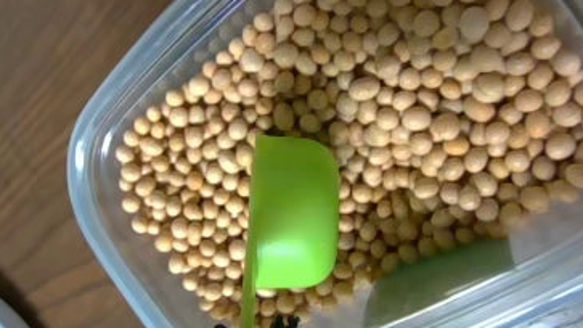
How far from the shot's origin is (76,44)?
0.791 ft

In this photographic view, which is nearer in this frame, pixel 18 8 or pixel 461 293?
pixel 461 293

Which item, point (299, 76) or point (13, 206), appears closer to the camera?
point (299, 76)

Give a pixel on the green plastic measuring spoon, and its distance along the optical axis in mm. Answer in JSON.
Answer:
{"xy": [294, 211], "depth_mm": 132}

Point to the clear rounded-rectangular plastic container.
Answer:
(101, 147)

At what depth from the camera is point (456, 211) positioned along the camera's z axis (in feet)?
0.512

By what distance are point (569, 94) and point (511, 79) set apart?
14mm

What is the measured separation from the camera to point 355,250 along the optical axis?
0.548 feet

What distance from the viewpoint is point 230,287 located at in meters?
0.179

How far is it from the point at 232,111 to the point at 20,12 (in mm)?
154

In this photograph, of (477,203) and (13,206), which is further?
(13,206)

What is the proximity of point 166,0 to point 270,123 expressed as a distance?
0.306ft

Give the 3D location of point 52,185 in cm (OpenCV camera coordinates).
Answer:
(-12.9, 1.2, 26.8)

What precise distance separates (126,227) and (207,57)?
6.5 cm

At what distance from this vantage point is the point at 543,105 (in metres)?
0.142

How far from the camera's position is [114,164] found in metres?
0.172

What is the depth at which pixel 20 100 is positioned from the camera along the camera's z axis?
0.261 meters

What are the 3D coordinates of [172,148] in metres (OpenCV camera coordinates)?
(-0.040, -0.005, 0.172)

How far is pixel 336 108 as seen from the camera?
160 mm
